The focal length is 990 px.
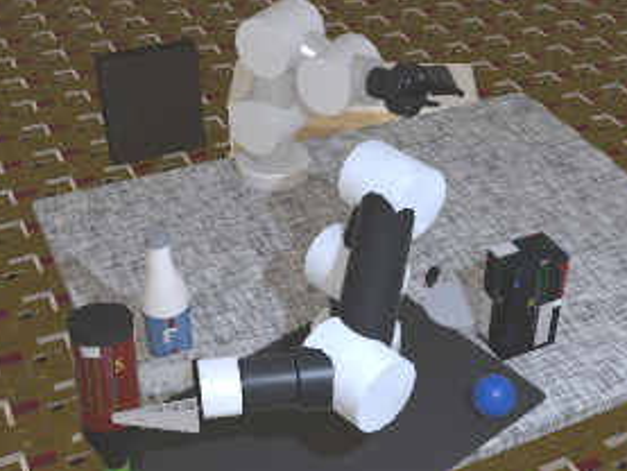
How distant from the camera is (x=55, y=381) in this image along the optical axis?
2.419 meters

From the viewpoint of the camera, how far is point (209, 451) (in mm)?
1260

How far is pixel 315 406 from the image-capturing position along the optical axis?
113.6cm

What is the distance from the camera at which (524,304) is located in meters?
1.333

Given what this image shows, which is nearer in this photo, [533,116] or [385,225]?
[385,225]

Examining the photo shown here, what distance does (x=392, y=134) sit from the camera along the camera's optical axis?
190.6cm

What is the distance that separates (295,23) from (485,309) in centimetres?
55.2

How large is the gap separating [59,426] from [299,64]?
113.4cm

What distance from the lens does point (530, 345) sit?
1390mm

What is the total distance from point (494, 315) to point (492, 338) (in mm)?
41

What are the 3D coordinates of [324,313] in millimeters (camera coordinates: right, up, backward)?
(17, -112, -1421)

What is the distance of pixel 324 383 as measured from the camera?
1.121 meters

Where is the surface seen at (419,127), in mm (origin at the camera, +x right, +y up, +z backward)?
(207, 209, -1927)

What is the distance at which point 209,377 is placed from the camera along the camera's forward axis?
3.647ft

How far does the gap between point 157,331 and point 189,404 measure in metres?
0.234

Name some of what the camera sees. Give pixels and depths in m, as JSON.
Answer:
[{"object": "ball", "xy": [494, 397], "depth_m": 1.261}, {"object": "box", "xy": [521, 295], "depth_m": 1.321}, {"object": "bottle", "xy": [164, 300], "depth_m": 1.283}]
